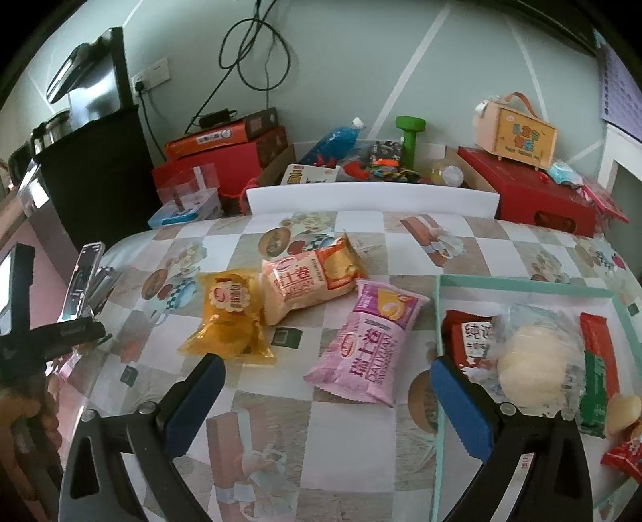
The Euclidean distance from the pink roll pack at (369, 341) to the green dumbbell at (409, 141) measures 52.3cm.
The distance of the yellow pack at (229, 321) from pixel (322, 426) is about 10.0cm.
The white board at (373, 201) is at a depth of 34.0cm.
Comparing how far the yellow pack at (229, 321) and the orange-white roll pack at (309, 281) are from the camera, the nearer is the yellow pack.
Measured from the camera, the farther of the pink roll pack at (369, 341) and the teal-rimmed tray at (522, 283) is the teal-rimmed tray.
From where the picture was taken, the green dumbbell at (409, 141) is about 48.7cm away.
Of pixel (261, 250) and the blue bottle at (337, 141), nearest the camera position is pixel (261, 250).
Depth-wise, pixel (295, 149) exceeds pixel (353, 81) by 14.3cm.
